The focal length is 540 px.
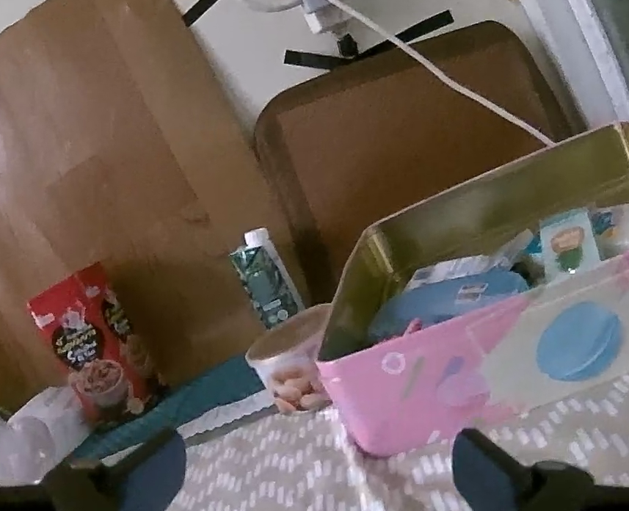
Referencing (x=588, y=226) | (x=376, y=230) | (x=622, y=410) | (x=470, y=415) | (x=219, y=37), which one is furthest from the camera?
(x=219, y=37)

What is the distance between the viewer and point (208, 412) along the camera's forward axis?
47.8 centimetres

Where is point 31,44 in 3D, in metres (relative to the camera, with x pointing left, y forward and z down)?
(0.378, 0.616, -0.294)

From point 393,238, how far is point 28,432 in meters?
0.43

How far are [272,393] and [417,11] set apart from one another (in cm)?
51.0

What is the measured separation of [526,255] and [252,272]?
1.092 ft

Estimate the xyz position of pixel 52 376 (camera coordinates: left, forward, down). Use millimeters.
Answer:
(386, 708, 170)

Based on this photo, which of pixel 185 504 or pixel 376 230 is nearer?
pixel 185 504

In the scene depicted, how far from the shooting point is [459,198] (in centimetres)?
53.4

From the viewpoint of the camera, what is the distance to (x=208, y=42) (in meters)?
0.64

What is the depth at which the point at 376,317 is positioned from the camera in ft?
1.34

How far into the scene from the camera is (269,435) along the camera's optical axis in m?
0.38

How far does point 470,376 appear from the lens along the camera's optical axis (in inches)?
10.18

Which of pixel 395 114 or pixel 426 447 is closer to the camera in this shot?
pixel 426 447

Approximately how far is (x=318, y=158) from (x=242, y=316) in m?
0.22

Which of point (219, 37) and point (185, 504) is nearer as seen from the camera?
point (185, 504)

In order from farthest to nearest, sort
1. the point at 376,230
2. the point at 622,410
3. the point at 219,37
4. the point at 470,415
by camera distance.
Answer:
the point at 219,37, the point at 376,230, the point at 470,415, the point at 622,410

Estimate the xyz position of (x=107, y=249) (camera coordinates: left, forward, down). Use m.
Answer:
(0.273, 0.674, -0.011)

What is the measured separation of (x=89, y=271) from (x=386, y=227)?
355 mm

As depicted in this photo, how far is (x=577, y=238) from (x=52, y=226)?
0.63m

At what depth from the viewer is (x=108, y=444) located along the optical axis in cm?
53.5

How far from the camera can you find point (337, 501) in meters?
0.27

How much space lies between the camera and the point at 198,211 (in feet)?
2.18
